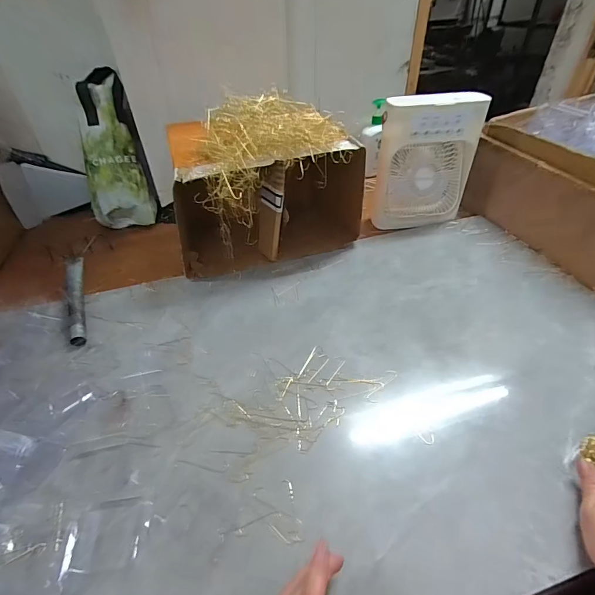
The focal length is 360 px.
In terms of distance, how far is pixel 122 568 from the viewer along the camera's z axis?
0.33 metres

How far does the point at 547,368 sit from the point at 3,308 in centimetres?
86.5

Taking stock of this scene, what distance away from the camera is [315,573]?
0.902ft

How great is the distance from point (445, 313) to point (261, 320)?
303mm

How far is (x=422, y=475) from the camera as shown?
0.40 meters

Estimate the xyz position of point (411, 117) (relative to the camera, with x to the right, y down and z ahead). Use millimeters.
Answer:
(215, -338, 702)

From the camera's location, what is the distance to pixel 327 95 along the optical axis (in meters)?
0.98

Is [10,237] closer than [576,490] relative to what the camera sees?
No

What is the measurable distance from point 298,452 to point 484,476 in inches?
8.30

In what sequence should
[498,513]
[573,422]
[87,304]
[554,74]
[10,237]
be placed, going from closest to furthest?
1. [498,513]
2. [573,422]
3. [87,304]
4. [10,237]
5. [554,74]

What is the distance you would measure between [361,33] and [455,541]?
1080 millimetres

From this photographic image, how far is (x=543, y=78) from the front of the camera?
1.49 metres

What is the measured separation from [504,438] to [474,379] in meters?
0.09

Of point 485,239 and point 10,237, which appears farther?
point 10,237

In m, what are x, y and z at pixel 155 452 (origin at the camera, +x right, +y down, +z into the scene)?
(-0.174, 0.189, 0.422)

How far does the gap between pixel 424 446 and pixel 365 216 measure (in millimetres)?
617

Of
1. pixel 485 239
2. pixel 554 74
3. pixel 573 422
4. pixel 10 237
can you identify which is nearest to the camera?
pixel 573 422

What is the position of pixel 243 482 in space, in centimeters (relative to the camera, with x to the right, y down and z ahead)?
(-6.2, 21.1, 39.5)

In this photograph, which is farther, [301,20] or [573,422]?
[301,20]

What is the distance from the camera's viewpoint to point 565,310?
0.60 metres

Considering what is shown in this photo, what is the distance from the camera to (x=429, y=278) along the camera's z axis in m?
0.67

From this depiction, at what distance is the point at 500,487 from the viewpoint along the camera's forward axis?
385mm

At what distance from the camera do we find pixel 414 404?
46.9 cm
